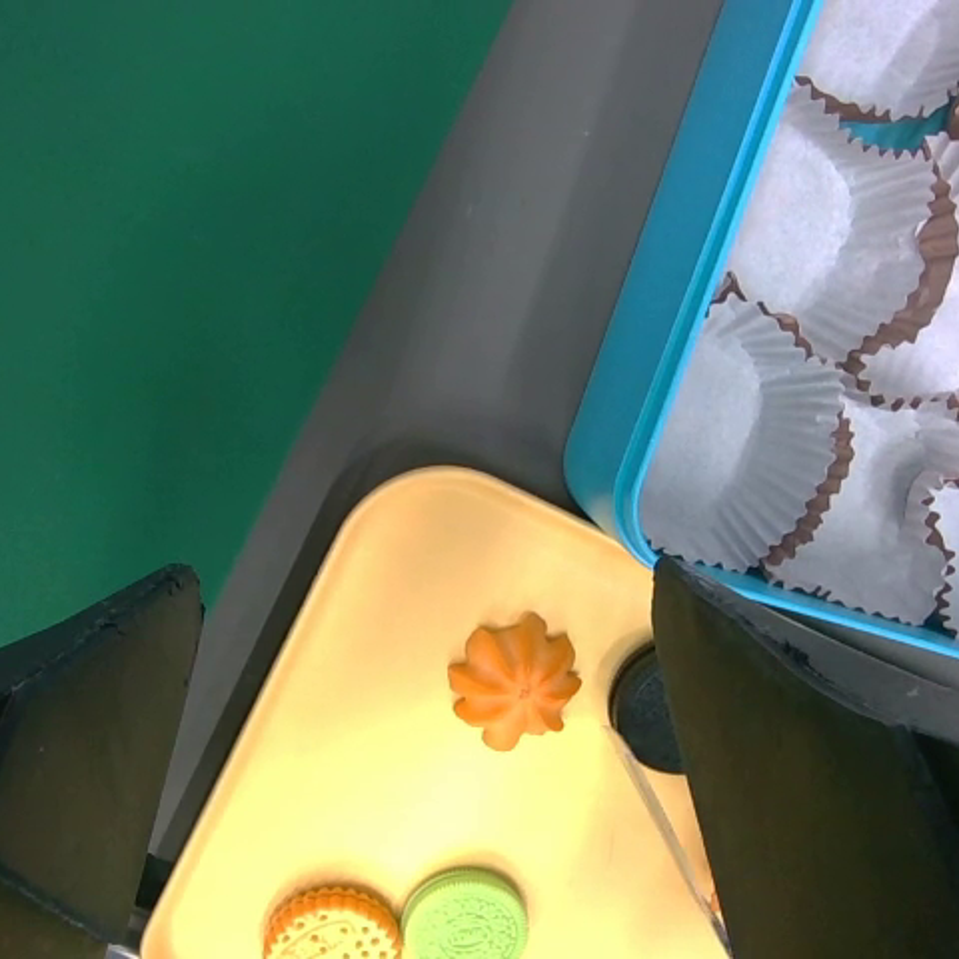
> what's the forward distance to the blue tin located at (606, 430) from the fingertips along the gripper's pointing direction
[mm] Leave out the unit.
65
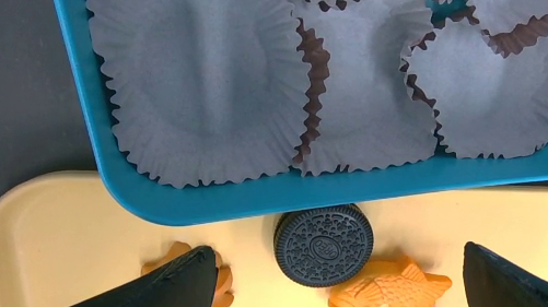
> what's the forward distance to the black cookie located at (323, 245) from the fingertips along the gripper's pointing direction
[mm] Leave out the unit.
28
